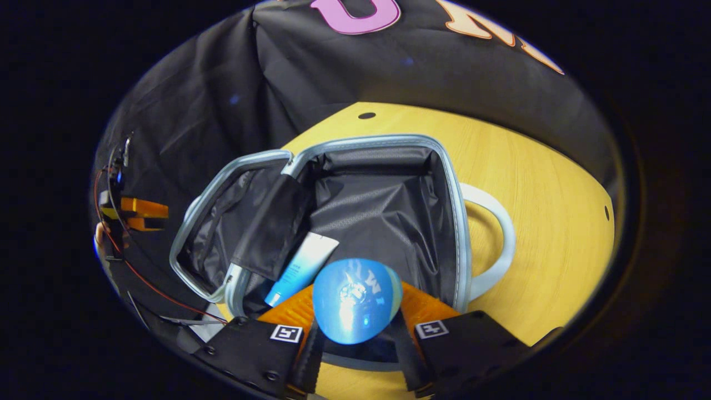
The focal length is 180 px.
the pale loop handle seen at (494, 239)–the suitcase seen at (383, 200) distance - 0.185 m
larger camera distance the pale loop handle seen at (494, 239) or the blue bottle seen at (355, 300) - the pale loop handle
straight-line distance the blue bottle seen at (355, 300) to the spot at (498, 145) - 0.466 m
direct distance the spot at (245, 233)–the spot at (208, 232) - 0.143 m
